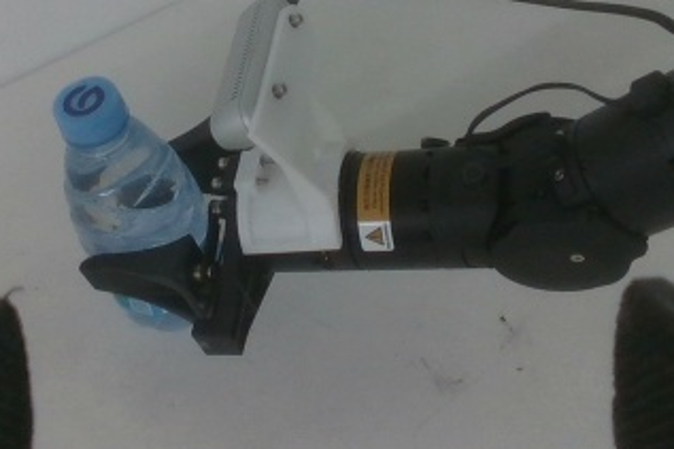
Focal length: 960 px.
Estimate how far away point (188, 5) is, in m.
0.749
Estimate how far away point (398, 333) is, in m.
0.531
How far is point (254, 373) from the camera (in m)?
0.524
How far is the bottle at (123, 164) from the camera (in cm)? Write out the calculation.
Real size ~ 5.3 cm
Opposite edges: (64, 172), (177, 157)
Apparent size = sqrt((177 - 64)**2 + (172 - 157)**2) = 114 px
Depth = focal length * real size / apparent size = 960 * 5.3 / 114 = 44.6 cm
